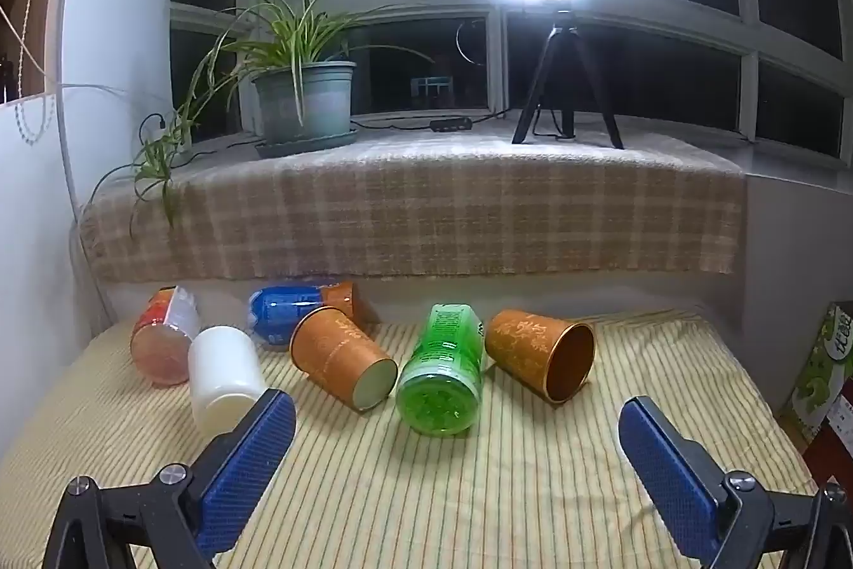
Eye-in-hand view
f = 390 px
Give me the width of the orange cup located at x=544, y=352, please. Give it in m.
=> 0.063m
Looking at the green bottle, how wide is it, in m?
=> 0.059m
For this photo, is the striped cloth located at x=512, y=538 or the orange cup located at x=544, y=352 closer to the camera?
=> The striped cloth
